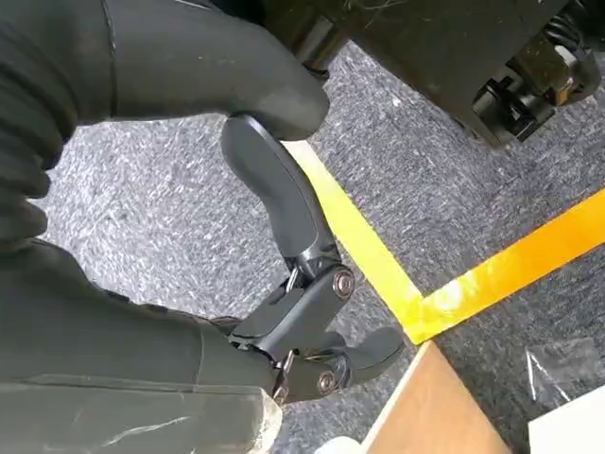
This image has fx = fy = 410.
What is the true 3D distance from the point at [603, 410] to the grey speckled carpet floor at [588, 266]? The distance separating the point at [603, 410] and the grey speckled carpet floor at [588, 266] is roughly 0.190m.
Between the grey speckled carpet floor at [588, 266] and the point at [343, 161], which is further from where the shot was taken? Seen from the camera, of the point at [343, 161] and the grey speckled carpet floor at [588, 266] the further one is the point at [343, 161].
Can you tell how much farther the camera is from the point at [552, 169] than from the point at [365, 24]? The point at [552, 169] sits deeper in the scene than the point at [365, 24], by 0.407m.
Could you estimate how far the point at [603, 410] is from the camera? From where the picture was taken, the point at [603, 410] is about 0.507m away.
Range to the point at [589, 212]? The point at [589, 212] is at a depth of 0.529m.
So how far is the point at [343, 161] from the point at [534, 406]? Going straight from the point at [343, 161] to the point at [534, 406] covers 0.486m.
